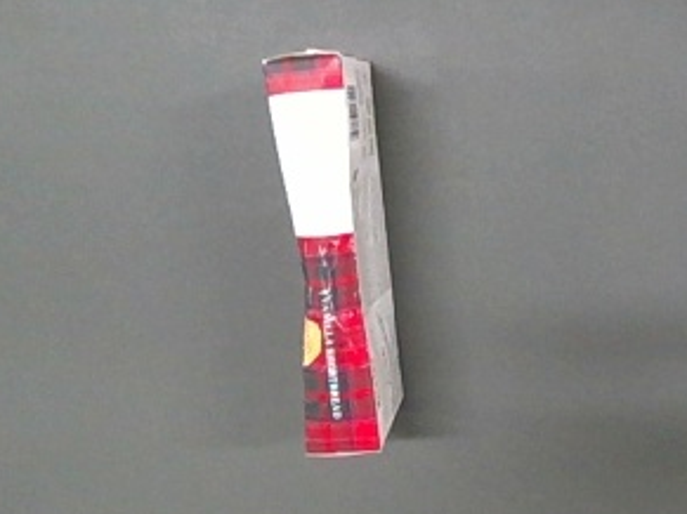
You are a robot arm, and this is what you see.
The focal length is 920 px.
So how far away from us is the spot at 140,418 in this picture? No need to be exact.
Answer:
Depth: 583 millimeters.
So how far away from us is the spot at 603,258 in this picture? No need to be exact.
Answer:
Depth: 514 millimeters.
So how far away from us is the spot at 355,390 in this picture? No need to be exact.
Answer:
Depth: 497 millimeters.
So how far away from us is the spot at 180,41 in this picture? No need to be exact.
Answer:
Depth: 533 millimeters.
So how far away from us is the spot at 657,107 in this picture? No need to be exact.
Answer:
Depth: 491 millimeters.
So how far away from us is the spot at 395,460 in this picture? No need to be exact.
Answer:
Depth: 570 millimeters.
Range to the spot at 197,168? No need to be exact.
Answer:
I'd say 546 millimeters.
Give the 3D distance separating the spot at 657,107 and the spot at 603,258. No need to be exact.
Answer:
Around 92 millimeters.
